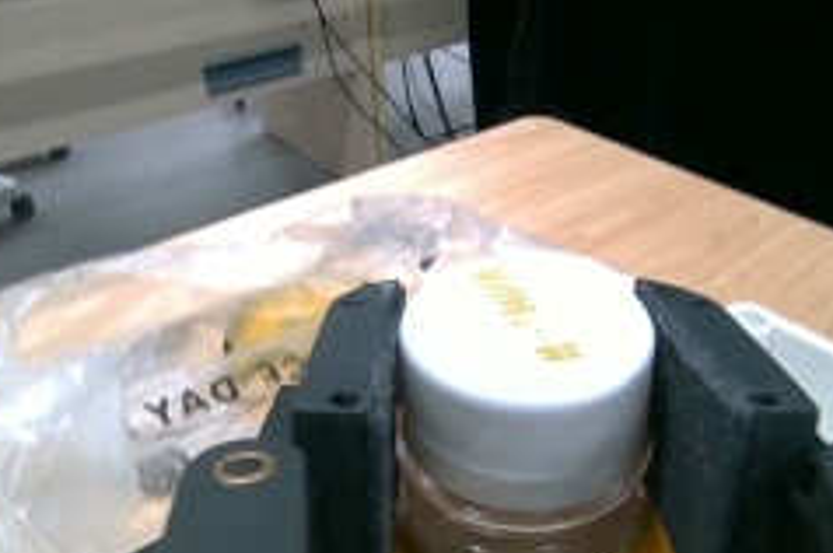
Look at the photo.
Determine the physical width of the white cap. [centimeters] Tell me briefly. About 2.7 cm across.
Could you estimate how far the white cap is from the camera, in centimeters? Tell me briefly. 9.0 cm or so.
